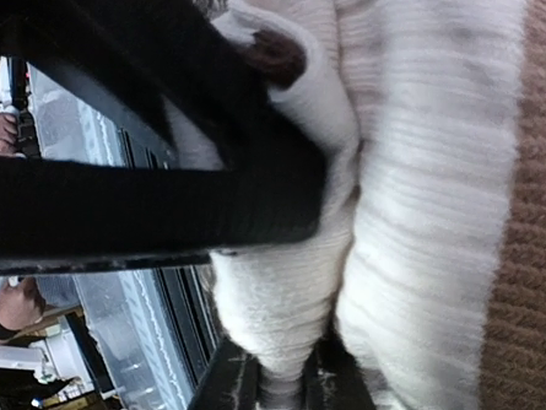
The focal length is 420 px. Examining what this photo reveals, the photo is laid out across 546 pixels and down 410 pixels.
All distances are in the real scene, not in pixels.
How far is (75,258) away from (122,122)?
34mm

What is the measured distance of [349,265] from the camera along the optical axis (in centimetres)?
6.8

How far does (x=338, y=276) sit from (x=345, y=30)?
40 millimetres

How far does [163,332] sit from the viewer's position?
0.207 meters

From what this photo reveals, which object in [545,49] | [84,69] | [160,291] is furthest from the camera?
[160,291]

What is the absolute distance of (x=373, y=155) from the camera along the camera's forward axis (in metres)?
0.061

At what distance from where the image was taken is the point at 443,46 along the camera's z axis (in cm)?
4.7

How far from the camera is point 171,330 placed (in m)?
0.204

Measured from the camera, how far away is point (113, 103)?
0.206 feet

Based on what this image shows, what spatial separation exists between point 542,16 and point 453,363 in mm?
47

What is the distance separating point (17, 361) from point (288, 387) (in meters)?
1.007

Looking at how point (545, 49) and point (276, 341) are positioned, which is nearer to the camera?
point (545, 49)

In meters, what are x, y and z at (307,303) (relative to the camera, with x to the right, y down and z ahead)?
(0.006, 0.016, 0.068)

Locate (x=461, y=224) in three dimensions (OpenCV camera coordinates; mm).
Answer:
(24, 3, 50)

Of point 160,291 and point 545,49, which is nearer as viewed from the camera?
point 545,49

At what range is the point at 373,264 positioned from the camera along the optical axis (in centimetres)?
6.3

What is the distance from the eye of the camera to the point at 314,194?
0.207 feet

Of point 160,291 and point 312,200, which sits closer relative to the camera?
point 312,200

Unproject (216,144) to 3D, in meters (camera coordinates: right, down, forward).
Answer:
(-0.007, -0.008, 0.054)

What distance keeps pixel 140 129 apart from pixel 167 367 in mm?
194

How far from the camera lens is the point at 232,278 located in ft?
0.220

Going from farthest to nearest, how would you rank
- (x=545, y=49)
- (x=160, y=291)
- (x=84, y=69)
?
1. (x=160, y=291)
2. (x=84, y=69)
3. (x=545, y=49)

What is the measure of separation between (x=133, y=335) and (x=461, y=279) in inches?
10.73
